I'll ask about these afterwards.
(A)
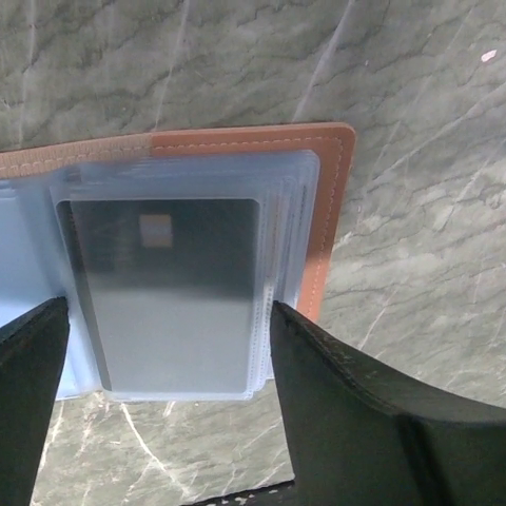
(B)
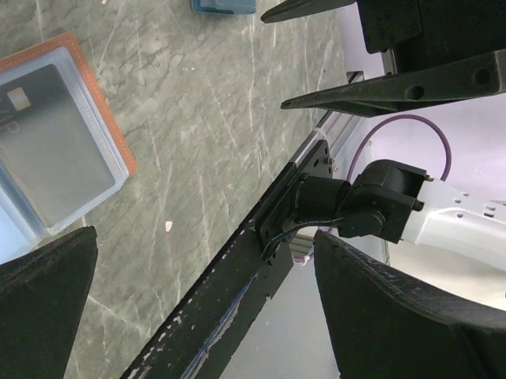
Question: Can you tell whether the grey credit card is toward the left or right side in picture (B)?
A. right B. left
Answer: B

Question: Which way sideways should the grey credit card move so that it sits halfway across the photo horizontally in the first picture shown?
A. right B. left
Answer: A

